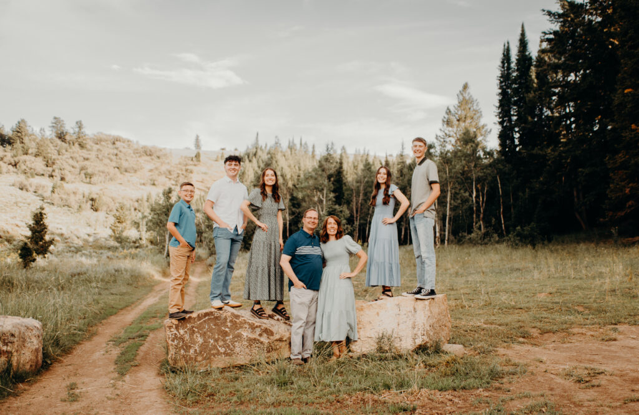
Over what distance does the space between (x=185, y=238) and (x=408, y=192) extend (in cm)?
4121

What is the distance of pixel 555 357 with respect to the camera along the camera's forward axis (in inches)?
231

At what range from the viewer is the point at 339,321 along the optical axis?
5840mm

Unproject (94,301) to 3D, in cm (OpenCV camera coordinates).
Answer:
(-729, 304, 1211)

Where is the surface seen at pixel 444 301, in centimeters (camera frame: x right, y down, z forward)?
(222, 167, 662)

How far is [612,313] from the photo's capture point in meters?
8.09

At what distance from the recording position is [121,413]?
15.6 feet

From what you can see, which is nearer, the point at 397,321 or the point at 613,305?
the point at 397,321

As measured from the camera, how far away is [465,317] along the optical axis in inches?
342

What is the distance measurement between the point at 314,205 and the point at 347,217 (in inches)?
188

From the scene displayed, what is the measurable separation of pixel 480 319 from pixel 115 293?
1341cm

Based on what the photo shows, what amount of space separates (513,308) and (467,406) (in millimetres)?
5821

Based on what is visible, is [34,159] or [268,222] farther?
[34,159]

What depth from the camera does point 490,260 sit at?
18.0 m

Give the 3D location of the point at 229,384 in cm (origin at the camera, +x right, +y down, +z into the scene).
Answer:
(-131, 258, 545)

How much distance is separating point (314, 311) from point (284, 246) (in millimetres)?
1160

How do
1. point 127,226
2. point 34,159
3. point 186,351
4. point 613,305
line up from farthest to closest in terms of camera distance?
point 34,159 > point 127,226 > point 613,305 > point 186,351

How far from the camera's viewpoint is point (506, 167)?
3491cm

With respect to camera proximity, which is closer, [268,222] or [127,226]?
[268,222]

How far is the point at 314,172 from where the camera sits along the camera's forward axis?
1594 inches

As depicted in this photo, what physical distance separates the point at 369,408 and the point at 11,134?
100 m

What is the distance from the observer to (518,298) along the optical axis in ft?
33.2

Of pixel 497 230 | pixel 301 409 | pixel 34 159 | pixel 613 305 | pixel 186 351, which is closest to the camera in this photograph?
pixel 301 409
